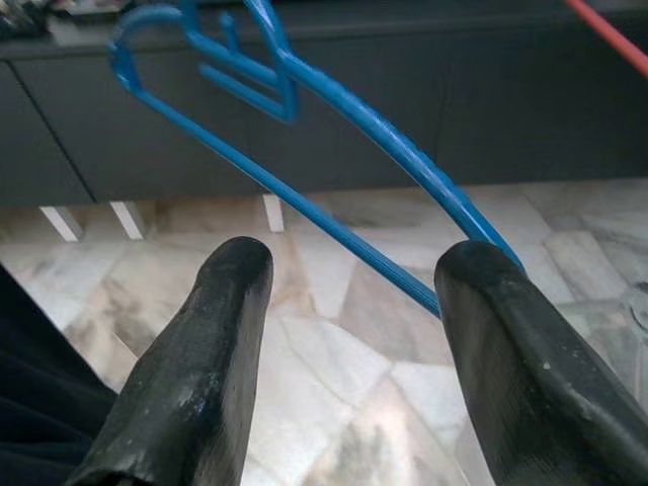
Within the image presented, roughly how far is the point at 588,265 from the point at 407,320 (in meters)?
0.452

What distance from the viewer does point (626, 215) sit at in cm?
103.8

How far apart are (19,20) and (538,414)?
87.6cm

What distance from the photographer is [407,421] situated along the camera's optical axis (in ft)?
2.426

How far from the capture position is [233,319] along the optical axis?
0.221 feet

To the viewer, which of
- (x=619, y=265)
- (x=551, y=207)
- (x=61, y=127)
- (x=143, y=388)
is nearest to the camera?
(x=143, y=388)

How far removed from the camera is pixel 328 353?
833mm

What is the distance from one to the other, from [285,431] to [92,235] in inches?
30.06

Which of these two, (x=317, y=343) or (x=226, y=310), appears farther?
(x=317, y=343)

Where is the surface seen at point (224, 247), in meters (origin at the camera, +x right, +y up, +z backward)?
(-0.024, 0.000, -0.096)

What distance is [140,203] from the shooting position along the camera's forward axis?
1.136 meters

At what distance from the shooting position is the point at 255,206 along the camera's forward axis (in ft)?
3.719

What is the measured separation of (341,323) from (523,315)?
0.825m

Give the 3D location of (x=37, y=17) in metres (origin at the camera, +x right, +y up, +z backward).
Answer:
(-0.477, 0.380, -0.671)

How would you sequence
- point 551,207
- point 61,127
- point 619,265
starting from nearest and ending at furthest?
1. point 61,127
2. point 619,265
3. point 551,207

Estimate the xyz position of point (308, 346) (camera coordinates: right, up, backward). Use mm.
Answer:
(-37, -206, -846)

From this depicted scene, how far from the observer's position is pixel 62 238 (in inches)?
43.45

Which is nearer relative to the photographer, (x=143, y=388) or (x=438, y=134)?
(x=143, y=388)

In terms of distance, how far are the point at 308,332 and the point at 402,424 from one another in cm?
25.9

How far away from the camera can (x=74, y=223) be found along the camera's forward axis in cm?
106.7

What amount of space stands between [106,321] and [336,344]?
0.519m

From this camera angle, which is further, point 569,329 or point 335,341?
point 335,341

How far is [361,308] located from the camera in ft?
2.957
